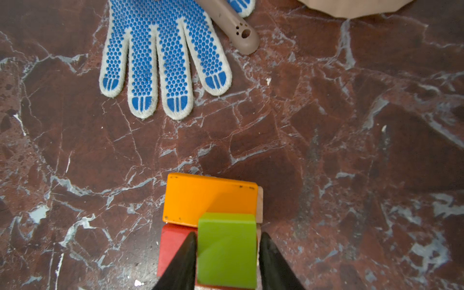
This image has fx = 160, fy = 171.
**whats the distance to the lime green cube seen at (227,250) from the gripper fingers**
1 cm.

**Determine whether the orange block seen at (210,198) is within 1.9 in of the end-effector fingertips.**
Yes.

